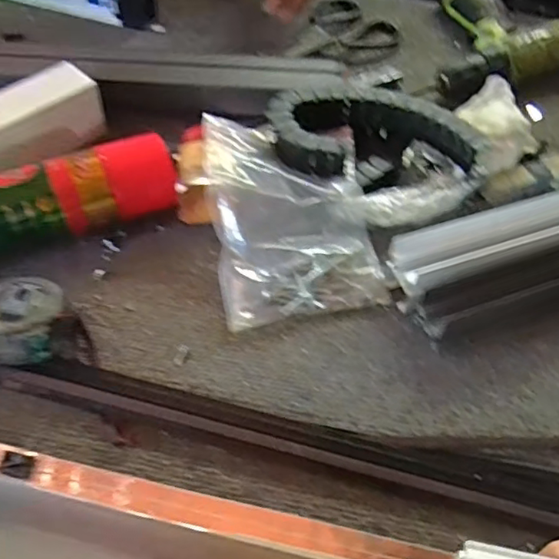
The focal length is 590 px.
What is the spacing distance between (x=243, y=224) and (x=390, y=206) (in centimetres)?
13.5

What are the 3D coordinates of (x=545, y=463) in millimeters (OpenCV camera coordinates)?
(189, 131, 423)

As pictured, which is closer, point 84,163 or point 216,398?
point 216,398

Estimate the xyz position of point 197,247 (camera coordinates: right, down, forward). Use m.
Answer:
(-0.072, -0.028, 0.526)

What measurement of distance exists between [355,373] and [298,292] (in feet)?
0.267

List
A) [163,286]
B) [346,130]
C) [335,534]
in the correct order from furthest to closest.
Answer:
[346,130] → [163,286] → [335,534]

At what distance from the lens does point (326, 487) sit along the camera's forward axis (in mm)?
407

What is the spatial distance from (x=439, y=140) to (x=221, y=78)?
8.58 inches

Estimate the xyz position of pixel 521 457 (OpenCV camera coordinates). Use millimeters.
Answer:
(173, 127, 425)

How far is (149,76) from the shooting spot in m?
0.579

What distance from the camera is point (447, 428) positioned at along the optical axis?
0.434 metres

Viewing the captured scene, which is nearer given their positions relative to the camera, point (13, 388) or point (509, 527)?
point (509, 527)

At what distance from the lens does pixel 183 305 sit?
19.35 inches

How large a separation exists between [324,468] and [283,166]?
0.901 feet

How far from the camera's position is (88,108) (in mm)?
579

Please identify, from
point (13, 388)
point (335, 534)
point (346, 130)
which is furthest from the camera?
point (346, 130)

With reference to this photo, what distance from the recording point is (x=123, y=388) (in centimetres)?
44.3

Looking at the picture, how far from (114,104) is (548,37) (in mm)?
493

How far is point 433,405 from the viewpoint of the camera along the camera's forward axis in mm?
445

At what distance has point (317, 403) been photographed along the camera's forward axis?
0.442m

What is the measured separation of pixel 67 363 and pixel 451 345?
29.9 cm

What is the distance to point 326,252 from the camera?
509 millimetres

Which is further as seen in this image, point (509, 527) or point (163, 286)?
point (163, 286)
